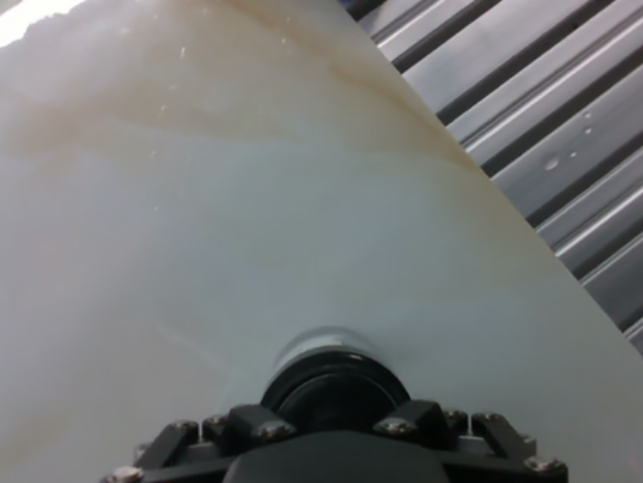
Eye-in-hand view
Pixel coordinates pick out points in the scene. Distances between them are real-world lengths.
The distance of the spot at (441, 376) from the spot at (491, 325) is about 1.6 inches.
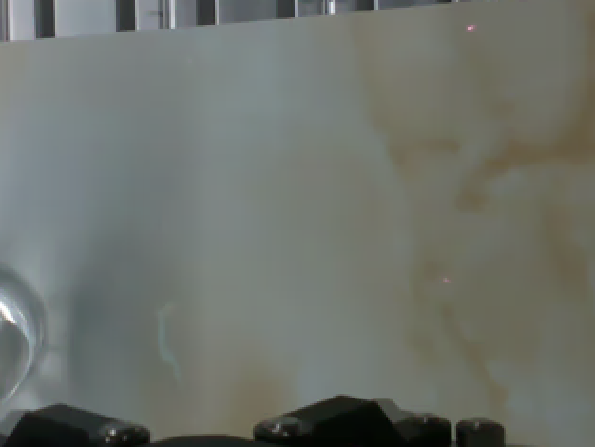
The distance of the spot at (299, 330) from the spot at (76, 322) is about 4.4 inches.
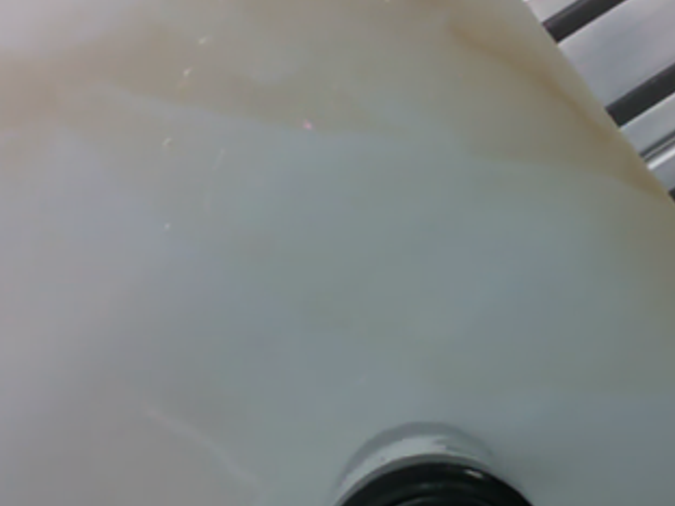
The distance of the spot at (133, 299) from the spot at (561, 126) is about 6.7 inches.
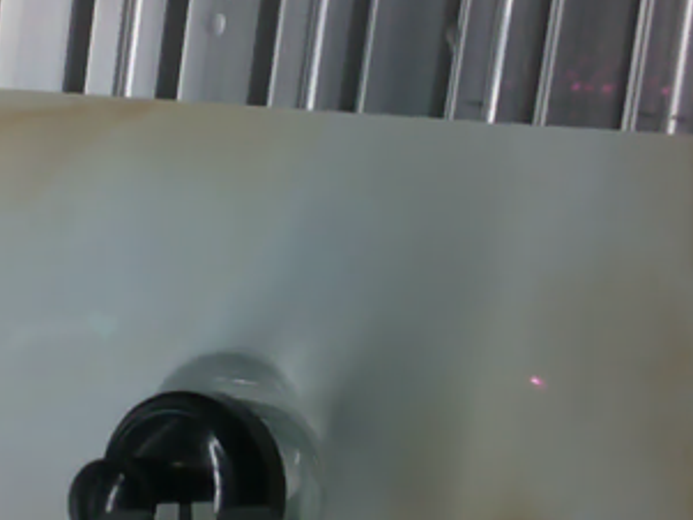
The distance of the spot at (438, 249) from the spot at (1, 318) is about 7.6 inches.
